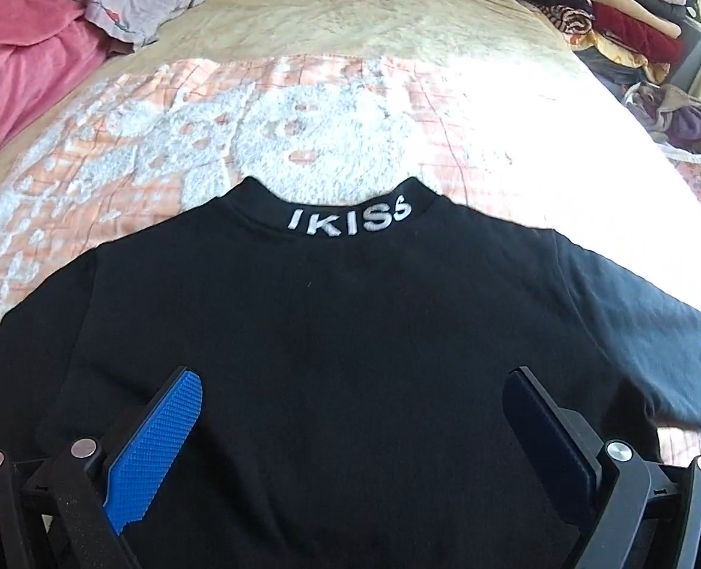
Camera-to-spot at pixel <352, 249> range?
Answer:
10.0 inches
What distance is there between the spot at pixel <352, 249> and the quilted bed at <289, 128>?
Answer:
6.9 inches
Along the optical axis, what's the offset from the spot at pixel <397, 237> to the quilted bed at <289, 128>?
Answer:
3.4 inches
